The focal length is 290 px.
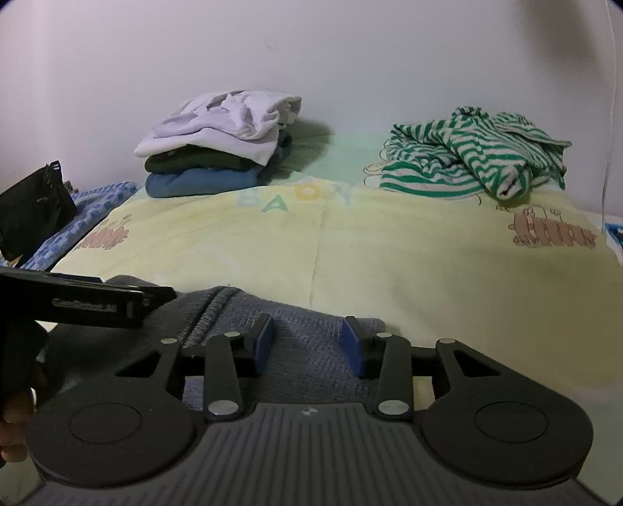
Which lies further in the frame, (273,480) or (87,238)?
(87,238)

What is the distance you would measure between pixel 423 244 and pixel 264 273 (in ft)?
0.489

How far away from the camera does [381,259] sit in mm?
251

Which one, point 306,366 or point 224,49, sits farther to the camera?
point 224,49

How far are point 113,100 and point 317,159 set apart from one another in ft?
2.048

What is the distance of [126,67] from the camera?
529mm

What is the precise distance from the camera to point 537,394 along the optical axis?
5.0 cm

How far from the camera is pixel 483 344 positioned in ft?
0.542

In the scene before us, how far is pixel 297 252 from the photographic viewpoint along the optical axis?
0.279 metres

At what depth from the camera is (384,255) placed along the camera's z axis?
0.255 m

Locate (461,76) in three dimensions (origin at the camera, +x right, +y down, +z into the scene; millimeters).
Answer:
(289, -334, 424)

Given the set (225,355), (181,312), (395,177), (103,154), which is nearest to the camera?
(225,355)

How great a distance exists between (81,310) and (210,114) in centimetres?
38.9

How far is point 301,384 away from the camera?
10.9 centimetres

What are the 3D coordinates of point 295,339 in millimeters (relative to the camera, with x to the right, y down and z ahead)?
(-6, 39, 128)

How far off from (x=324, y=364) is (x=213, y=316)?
0.061 meters

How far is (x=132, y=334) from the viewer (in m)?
0.130

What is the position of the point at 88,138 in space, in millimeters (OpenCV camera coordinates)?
(-702, -363, 679)

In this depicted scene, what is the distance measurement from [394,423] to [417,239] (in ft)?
0.774

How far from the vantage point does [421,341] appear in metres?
0.179

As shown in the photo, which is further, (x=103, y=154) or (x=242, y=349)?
(x=103, y=154)

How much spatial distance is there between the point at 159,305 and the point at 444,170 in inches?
14.42

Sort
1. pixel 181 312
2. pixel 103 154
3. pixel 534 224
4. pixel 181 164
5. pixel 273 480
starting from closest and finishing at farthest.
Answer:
pixel 273 480 < pixel 181 312 < pixel 534 224 < pixel 181 164 < pixel 103 154
